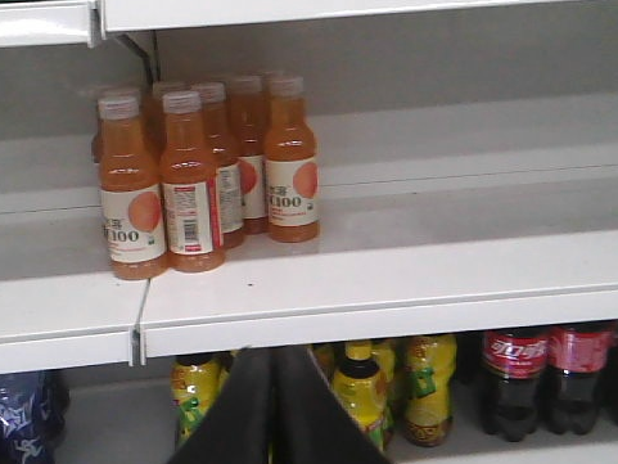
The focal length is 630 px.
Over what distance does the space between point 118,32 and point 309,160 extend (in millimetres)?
306

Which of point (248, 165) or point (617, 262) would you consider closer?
point (617, 262)

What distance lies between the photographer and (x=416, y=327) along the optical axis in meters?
0.633

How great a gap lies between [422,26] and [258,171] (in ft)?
1.015

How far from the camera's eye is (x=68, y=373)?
996 mm

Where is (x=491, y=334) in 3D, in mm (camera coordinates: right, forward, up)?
(233, 834, -133)

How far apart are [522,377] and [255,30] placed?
0.572 m

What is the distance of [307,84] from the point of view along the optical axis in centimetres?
88.8

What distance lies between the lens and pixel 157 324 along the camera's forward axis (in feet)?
1.999

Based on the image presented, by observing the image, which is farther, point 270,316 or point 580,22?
point 580,22

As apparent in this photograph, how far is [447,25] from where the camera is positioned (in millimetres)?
881

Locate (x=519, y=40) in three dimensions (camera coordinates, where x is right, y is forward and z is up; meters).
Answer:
(0.288, 0.900, 0.264)

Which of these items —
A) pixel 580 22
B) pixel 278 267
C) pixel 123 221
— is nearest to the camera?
pixel 123 221

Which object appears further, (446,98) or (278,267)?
(446,98)

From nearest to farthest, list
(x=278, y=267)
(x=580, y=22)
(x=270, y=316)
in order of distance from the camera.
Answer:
(x=270, y=316) → (x=278, y=267) → (x=580, y=22)

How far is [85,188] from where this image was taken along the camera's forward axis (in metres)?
0.891

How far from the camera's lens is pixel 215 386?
2.550ft

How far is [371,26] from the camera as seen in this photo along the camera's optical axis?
0.869 metres

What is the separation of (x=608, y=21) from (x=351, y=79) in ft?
1.180

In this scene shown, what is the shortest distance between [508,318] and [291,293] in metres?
0.216

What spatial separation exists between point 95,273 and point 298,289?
9.51 inches

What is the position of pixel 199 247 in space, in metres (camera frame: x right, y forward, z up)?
(-0.122, 0.702, -0.018)

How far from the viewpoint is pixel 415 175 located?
3.111 ft
